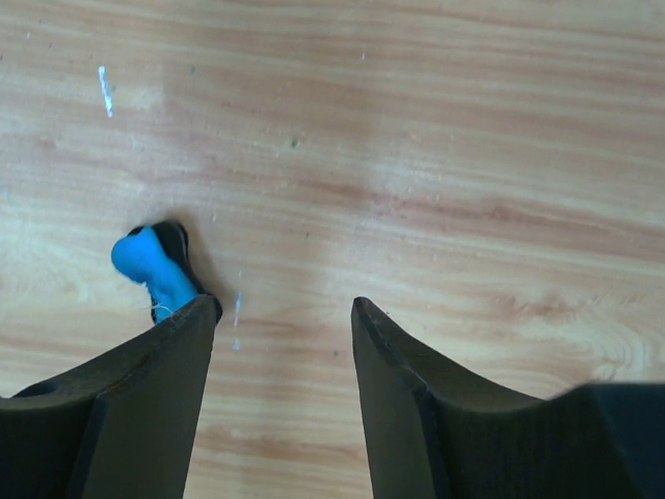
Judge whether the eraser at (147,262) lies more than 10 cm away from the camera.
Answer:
yes
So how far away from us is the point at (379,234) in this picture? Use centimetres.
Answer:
26.5 cm
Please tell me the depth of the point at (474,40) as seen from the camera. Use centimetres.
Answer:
23.1 cm
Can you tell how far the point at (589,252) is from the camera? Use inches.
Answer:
10.7 in
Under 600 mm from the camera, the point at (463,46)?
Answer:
yes
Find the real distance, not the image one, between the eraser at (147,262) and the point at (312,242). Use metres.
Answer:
0.095 m
